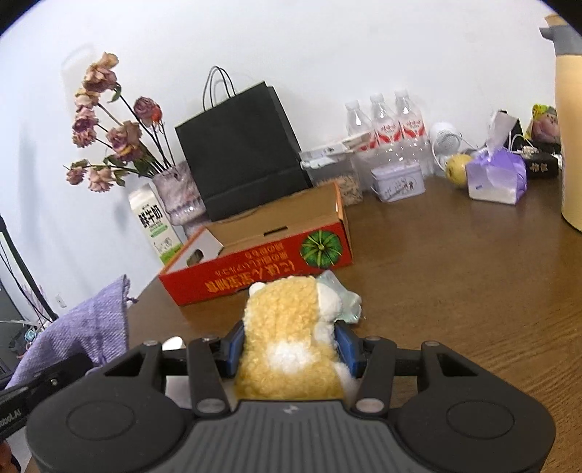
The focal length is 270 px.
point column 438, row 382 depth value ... 2.4 inches
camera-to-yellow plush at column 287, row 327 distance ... 4.4 inches
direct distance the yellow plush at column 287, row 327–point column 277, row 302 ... 0.6 inches
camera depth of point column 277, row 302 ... 4.9 inches
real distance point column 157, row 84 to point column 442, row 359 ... 33.7 inches
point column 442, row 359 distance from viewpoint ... 3.0 inches
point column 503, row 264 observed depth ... 10.0 inches
